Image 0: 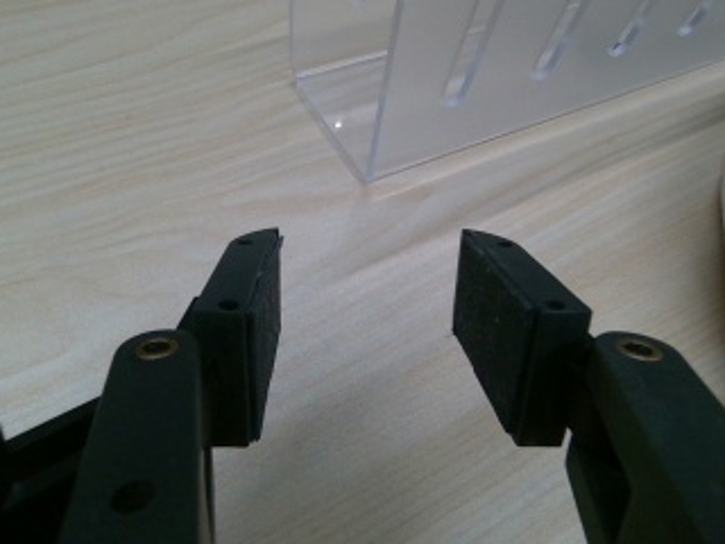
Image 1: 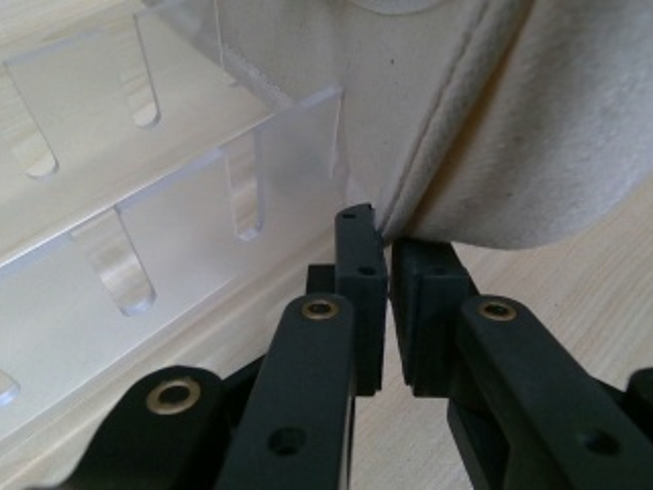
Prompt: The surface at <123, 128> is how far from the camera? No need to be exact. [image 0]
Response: around 7in

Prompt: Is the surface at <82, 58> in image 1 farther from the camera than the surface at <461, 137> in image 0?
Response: nope

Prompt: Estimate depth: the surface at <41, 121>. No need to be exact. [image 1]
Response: around 6in

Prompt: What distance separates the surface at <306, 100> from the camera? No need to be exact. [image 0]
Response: around 8in

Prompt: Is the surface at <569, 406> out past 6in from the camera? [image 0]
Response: nope

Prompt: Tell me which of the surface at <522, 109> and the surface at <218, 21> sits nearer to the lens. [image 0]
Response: the surface at <522, 109>

